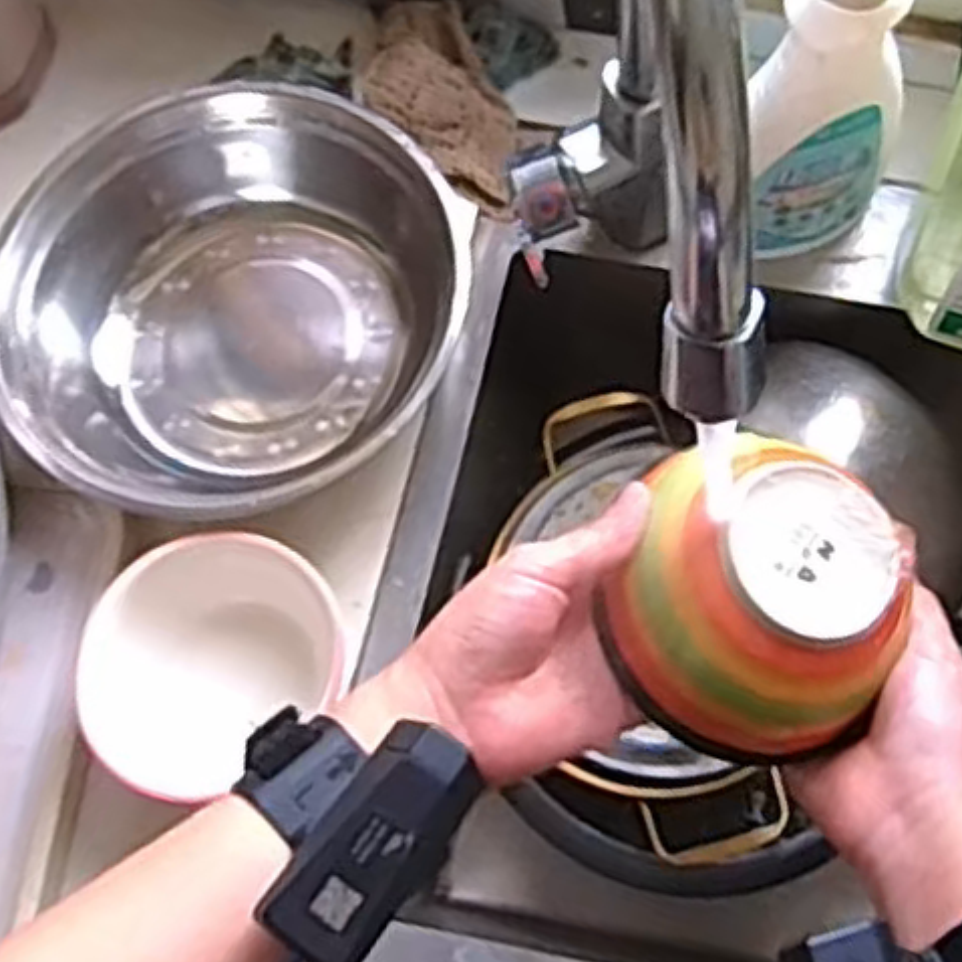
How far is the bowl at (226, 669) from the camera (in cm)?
59.2
